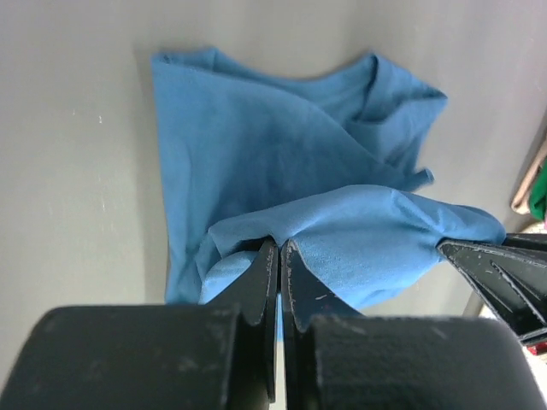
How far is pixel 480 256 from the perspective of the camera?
0.231m

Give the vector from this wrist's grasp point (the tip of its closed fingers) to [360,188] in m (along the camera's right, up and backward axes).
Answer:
(0.047, 0.029, -0.045)

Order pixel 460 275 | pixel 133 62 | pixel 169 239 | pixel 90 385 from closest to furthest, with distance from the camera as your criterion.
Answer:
pixel 90 385, pixel 133 62, pixel 169 239, pixel 460 275

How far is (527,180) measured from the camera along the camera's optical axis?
1.498 ft

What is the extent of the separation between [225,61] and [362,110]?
0.123 metres

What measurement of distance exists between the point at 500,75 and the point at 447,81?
82 mm

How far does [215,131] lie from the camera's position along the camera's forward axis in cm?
22.6

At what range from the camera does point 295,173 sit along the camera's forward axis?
271mm

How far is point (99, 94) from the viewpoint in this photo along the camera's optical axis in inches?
7.75

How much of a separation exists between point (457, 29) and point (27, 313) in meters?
0.417

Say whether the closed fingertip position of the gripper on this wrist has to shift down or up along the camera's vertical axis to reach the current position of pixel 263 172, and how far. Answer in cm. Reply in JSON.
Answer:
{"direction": "up", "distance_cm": 4.4}

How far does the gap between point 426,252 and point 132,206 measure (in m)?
0.206

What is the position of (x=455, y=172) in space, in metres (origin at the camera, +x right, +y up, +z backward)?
(0.205, 0.038, -0.383)

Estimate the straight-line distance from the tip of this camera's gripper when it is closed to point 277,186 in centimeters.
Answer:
12.3

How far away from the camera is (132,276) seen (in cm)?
25.2

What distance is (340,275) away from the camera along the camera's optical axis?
178mm

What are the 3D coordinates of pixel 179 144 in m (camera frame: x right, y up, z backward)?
(-0.064, 0.040, -0.219)

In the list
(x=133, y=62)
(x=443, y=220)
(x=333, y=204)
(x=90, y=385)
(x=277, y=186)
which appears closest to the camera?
(x=90, y=385)

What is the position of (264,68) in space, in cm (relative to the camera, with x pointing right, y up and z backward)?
(-0.9, 9.7, -23.6)

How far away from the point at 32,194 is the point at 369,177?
25.0 cm

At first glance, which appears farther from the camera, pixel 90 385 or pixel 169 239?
pixel 169 239

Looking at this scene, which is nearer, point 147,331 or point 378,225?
point 147,331

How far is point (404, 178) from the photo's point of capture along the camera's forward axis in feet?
1.044

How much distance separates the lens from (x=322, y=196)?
0.592 feet

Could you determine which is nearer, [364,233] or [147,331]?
[147,331]

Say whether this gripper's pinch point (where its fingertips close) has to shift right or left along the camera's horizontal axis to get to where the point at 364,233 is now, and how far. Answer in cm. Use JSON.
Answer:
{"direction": "right", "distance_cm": 5.0}

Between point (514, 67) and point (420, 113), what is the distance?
0.155m
